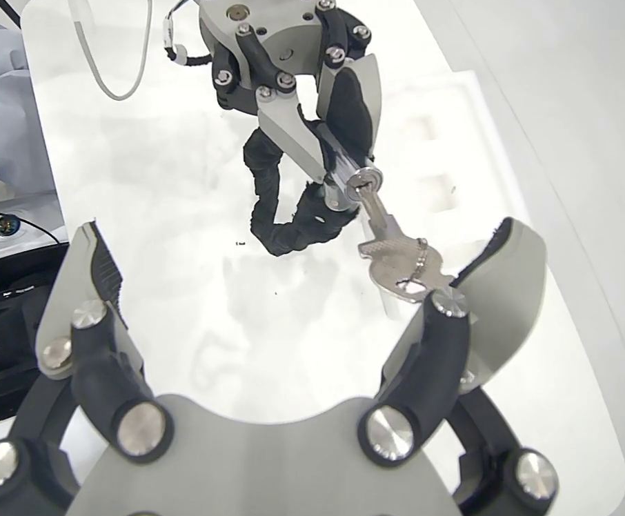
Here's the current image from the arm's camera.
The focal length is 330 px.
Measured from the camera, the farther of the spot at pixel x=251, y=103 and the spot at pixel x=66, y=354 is the spot at pixel x=251, y=103.
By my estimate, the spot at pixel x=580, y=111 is one hundred twenty-three centimetres from the camera.
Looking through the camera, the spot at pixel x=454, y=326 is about eight centimetres away.
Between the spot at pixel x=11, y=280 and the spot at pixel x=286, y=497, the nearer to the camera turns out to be the spot at pixel x=286, y=497.
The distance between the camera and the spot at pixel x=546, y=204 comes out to one hundred eighteen centimetres.
